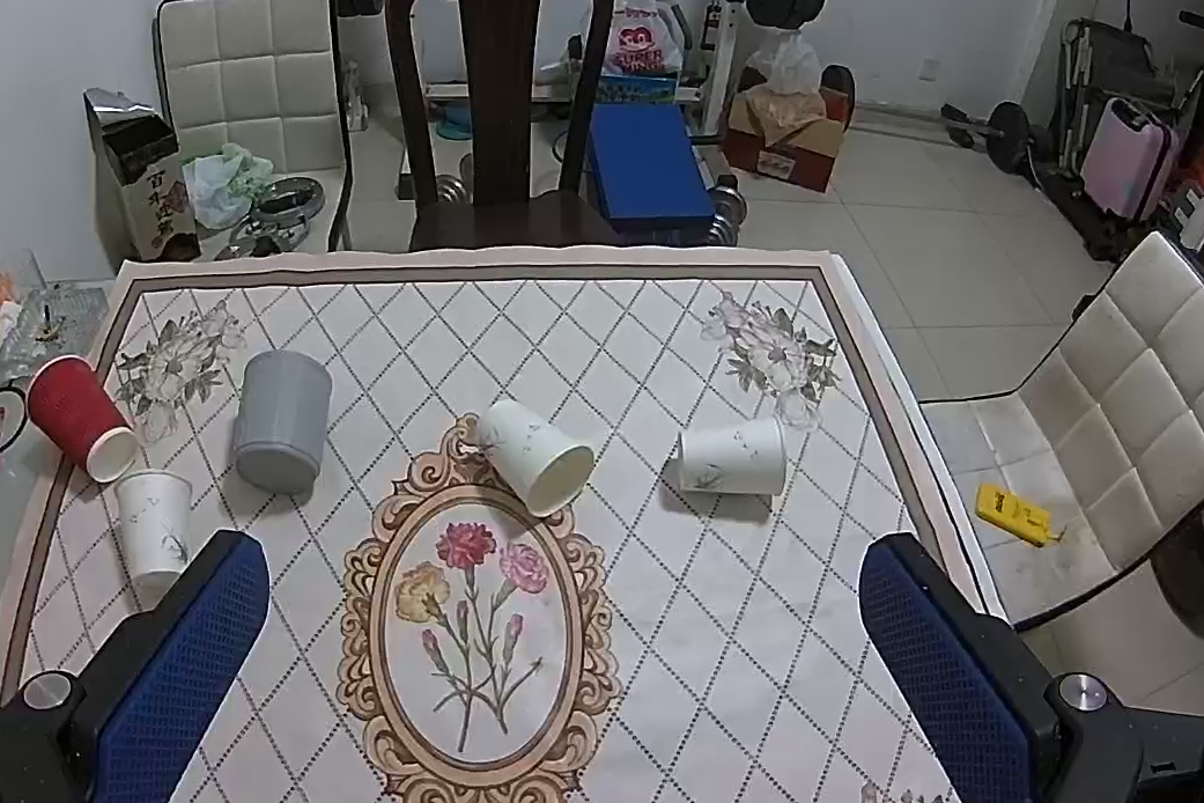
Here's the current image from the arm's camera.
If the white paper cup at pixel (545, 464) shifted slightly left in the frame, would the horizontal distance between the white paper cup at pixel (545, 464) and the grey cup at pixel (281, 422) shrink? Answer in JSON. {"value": "yes"}
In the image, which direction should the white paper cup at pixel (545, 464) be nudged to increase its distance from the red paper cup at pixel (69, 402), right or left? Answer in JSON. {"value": "right"}
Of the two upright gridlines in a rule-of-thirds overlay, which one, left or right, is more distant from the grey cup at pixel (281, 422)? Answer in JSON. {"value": "right"}
